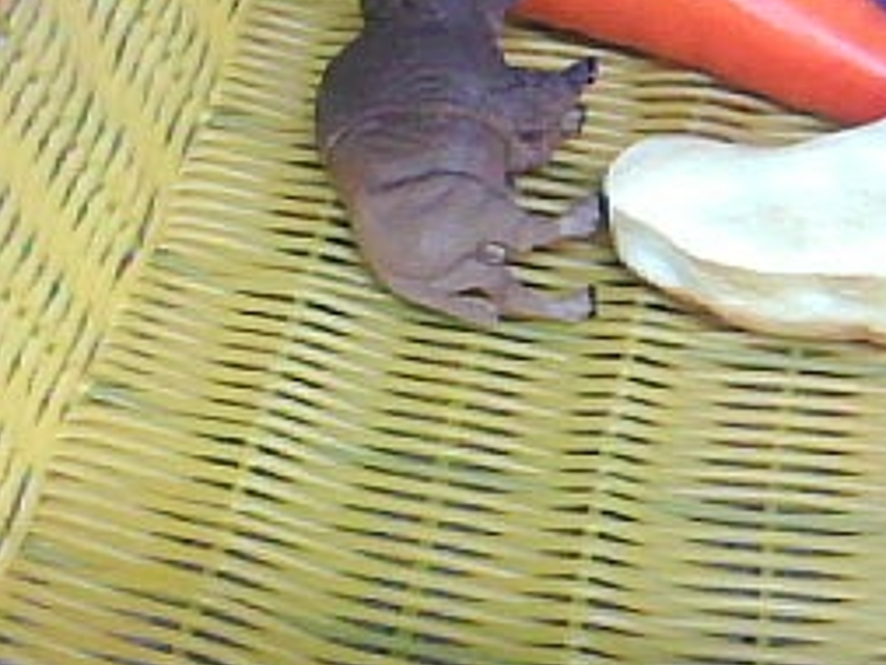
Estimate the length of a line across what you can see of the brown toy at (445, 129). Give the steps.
True size ≈ 5.8 cm
Endpoints: (316, 136), (578, 123)
Size in pixels = sqrt((578 - 316)^2 + (136 - 123)^2) = 262 px
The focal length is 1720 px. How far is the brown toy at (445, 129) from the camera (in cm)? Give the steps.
Depth = focal length * true size / size in pixels = 1720 * 5.8 / 262 = 38.1 cm
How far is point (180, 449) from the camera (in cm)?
34.3
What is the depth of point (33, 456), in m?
0.33
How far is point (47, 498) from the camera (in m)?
0.33
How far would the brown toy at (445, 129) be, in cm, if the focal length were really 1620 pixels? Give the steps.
Depth = focal length * true size / size in pixels = 1620 * 5.8 / 262 = 35.9 cm
